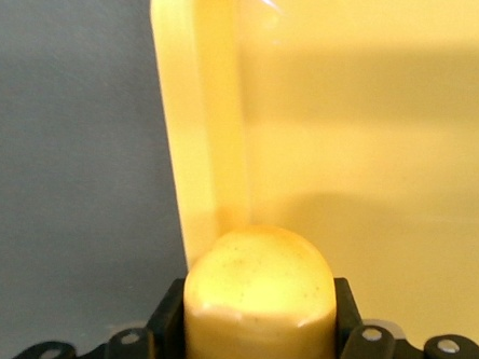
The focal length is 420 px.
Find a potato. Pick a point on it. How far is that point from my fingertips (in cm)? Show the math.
Where the fingertips would meet: at (261, 317), depth ≈ 16.4 cm
Potato: at (259, 301), depth ≈ 11.8 cm
Forward = object depth - fingertip depth = 11.8 - 16.4 = -4.6 cm
Right of the fingertips ≈ 0.2 cm
Down from the fingertips ≈ -2.2 cm
Total distance = sqrt(forward^2 + right^2 + down^2) = sqrt((-4.6)^2 + 0.2^2 + (-2.2)^2) = 5.1 cm
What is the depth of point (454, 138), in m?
0.179
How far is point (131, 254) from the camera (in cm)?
20.0
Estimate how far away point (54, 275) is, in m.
0.204
